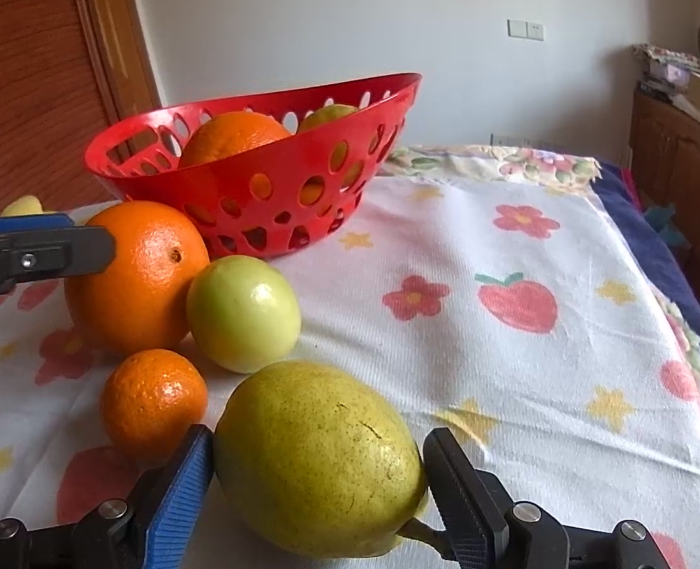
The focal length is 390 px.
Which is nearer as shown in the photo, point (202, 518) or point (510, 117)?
point (202, 518)

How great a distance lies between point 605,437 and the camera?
132 mm

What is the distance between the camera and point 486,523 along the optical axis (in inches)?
2.57

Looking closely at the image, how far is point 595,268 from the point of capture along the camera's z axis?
0.23 meters

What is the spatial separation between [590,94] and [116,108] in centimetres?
200.4

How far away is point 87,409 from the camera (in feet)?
0.54

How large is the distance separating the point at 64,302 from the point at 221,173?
19.2 centimetres

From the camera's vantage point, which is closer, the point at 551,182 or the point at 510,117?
the point at 551,182

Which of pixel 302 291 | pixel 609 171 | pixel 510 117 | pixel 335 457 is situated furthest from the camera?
pixel 510 117

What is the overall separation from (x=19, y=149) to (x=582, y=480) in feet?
3.85

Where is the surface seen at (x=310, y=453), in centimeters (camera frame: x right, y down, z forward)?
(-0.9, 4.1, 8.9)

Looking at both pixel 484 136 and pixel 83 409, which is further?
pixel 484 136

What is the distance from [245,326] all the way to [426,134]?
6.378 ft

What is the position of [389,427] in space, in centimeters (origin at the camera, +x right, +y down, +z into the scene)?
(1.1, 3.8, 9.9)

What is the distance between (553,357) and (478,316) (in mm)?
45

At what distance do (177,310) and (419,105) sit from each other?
190.4 centimetres

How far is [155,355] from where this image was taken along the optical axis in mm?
138

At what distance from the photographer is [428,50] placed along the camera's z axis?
1.60m

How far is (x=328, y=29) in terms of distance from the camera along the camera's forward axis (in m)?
1.62

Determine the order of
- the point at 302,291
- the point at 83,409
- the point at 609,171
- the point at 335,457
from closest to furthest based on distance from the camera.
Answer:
1. the point at 335,457
2. the point at 83,409
3. the point at 302,291
4. the point at 609,171

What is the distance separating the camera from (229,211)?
7.94 inches

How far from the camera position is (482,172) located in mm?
1027

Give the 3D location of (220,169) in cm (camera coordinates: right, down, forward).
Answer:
(-6.0, -5.5, 17.3)
